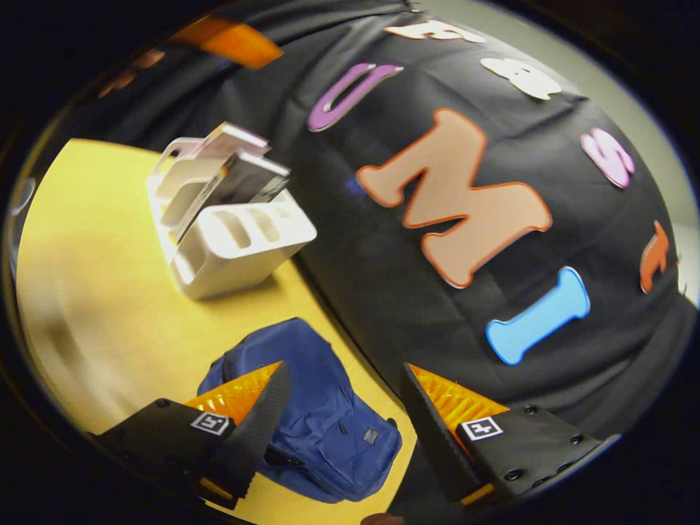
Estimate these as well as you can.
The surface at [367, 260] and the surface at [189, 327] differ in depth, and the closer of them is the surface at [189, 327].
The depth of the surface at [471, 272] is 0.382 metres.
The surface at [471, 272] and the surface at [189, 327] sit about 0.521 metres from each other.
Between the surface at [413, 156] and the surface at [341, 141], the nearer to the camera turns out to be the surface at [413, 156].
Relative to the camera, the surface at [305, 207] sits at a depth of 0.515 metres.
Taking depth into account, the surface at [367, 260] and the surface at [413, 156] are 0.277 metres apart.
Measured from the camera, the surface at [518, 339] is 0.350 metres away.
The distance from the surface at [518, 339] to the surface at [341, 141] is 0.664 metres.
